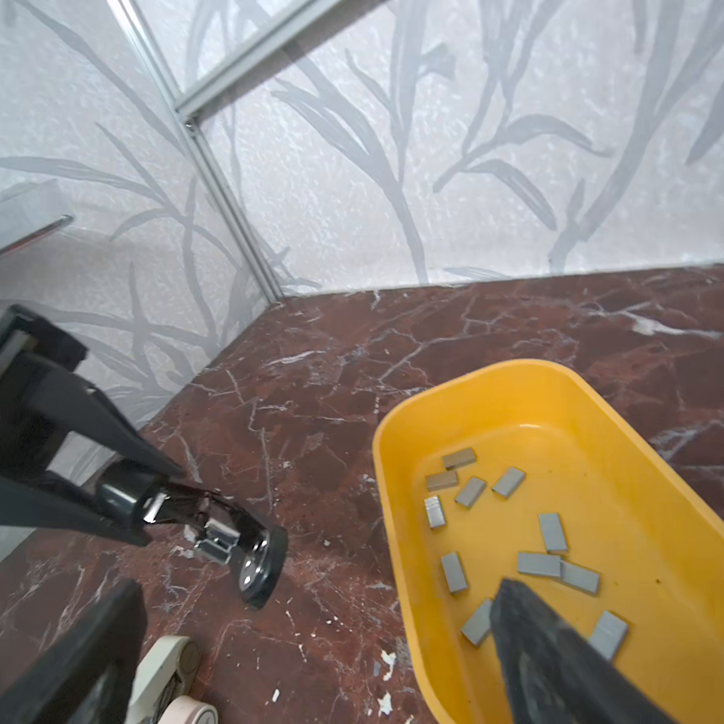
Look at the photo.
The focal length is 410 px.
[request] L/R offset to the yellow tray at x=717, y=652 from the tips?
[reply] right 21.0 cm
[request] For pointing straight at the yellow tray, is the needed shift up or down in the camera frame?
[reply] down
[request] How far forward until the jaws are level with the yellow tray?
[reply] 6.2 cm
